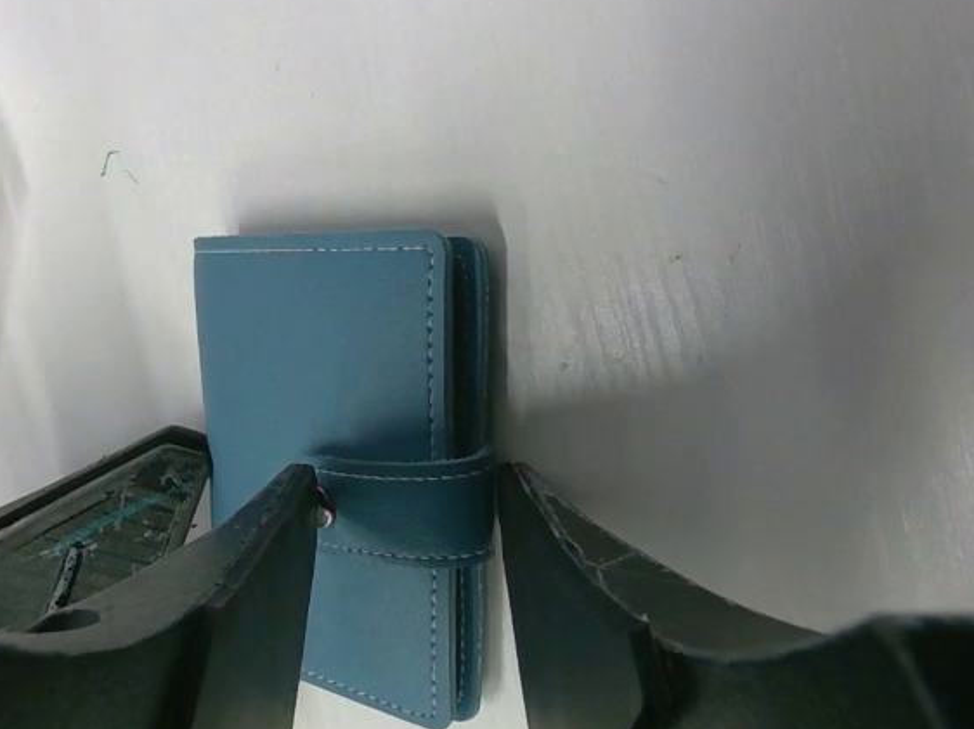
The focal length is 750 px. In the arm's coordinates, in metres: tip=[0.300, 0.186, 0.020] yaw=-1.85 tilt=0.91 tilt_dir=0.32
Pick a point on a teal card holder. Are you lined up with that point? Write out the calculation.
Teal card holder: pixel (335, 373)
Going straight down, the gripper lands at: (407, 476)
Gap right in the picture ≈ -0.018 m
Gap up in the picture ≈ 0.020 m
Picture right, in the arm's axes = (cos(yaw), sin(yaw)) = (cos(-1.85), sin(-1.85)) = (-0.276, -0.961)
Picture up, in the arm's axes = (-sin(yaw), cos(yaw)) = (0.961, -0.276)
Move = gap right · picture right + gap up · picture up = -0.018 · (-0.276, -0.961) + 0.020 · (0.961, -0.276) = (0.024, 0.012) m
Target = tip + move = (0.300, 0.186) + (0.024, 0.012) = (0.324, 0.198) m
Length of the move = √(0.024² + 0.012²) = 0.027 m
Lined up (within 0.02 m)? 0.027 ≥ 0.02, so no
